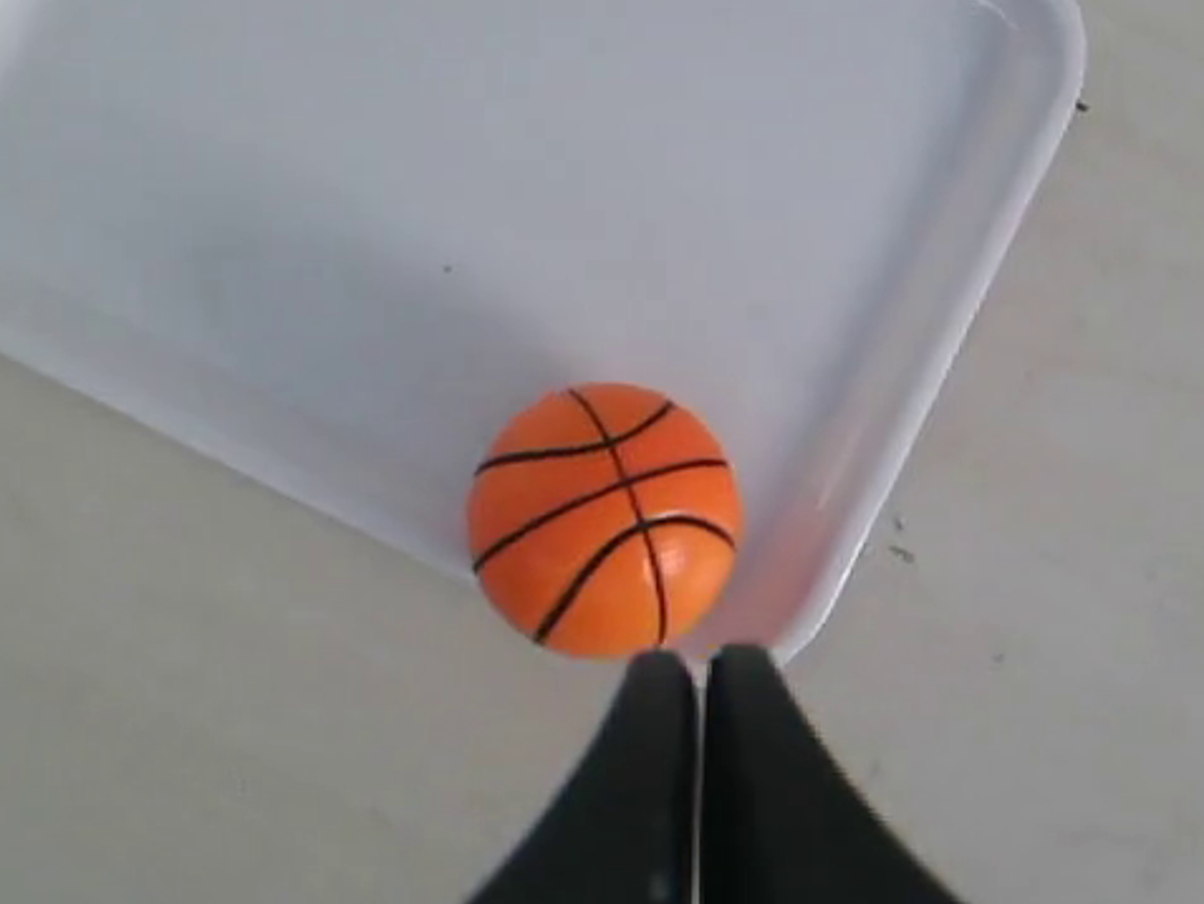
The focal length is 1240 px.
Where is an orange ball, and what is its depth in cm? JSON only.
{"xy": [602, 513], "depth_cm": 24.8}
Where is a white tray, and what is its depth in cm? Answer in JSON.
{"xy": [407, 160], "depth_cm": 31.8}
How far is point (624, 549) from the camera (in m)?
0.248
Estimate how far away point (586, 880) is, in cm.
7.7
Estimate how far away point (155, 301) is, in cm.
31.4
